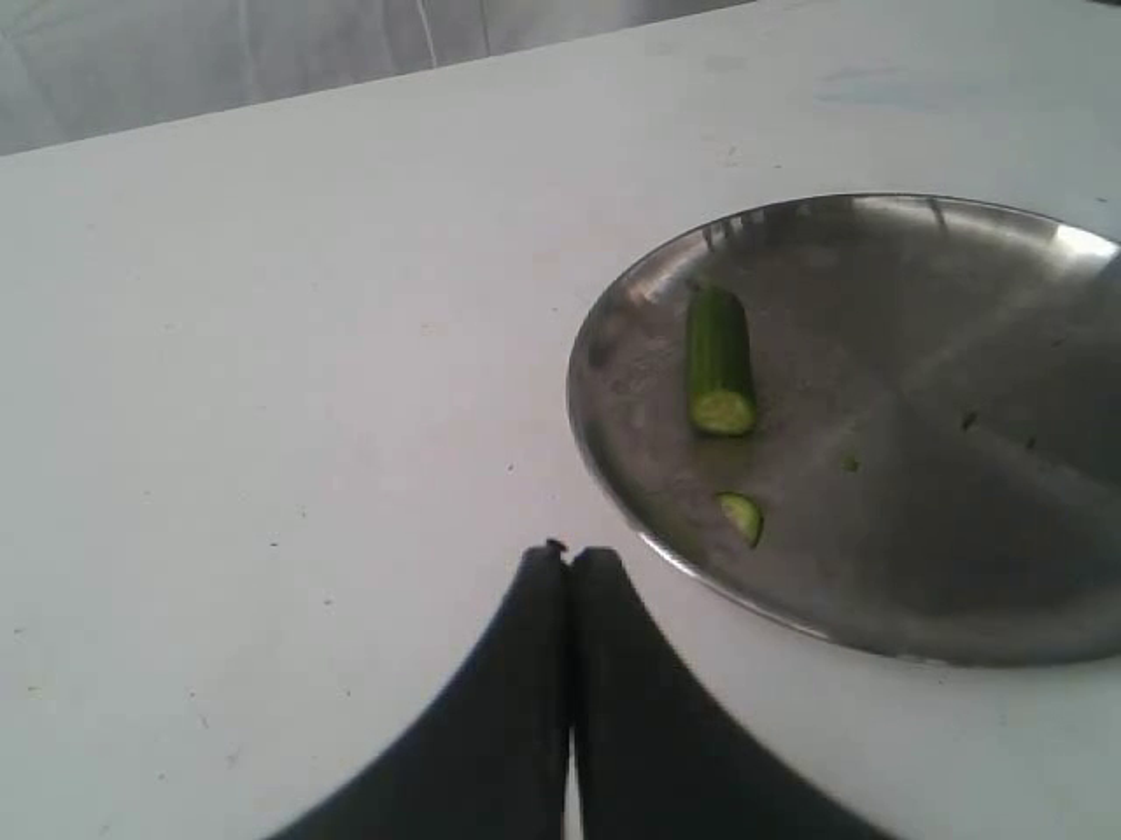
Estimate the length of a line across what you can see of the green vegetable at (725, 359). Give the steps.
Actual size ≈ 2.5 cm
Endpoints: (686, 363), (749, 358)
Apparent size = √((749 − 686)² + (363 − 358)²) = 63 px
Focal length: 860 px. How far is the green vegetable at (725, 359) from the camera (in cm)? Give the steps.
Depth = focal length × actual size / apparent size = 860 × 2.5 / 63 = 34.1 cm
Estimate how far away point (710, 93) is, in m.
0.621
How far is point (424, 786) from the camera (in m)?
0.065
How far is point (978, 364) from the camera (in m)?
0.347
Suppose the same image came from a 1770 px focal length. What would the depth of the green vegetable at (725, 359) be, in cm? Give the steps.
Depth = focal length × actual size / apparent size = 1770 × 2.5 / 63 = 70.2 cm
